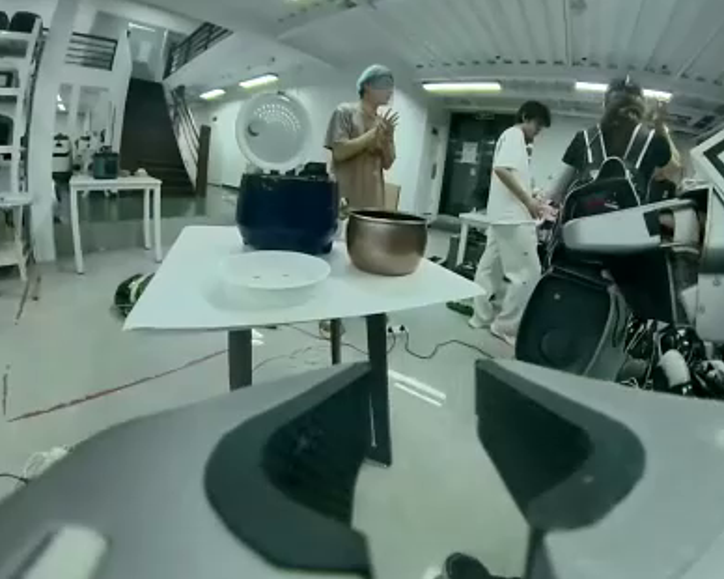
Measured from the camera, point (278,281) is 23.6 inches away.
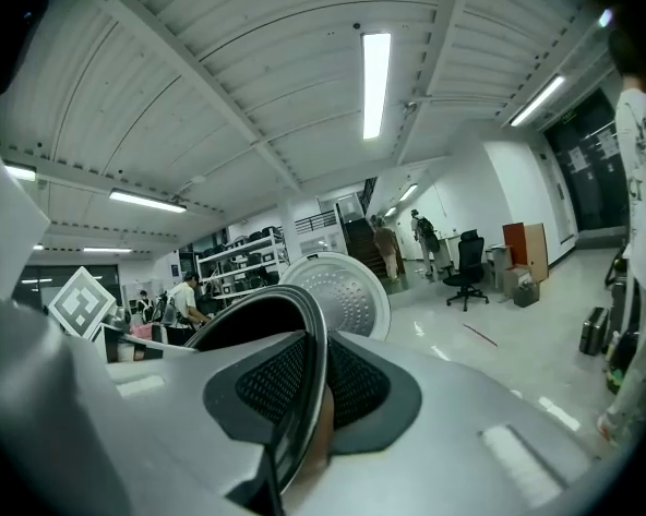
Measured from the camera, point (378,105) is 45.0 inches away.
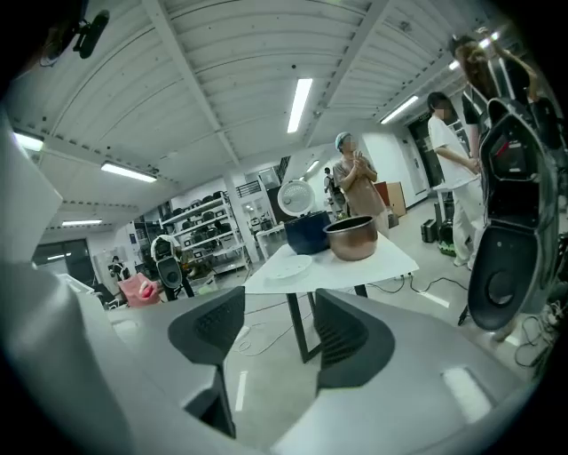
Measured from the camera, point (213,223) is 127.7 inches away.
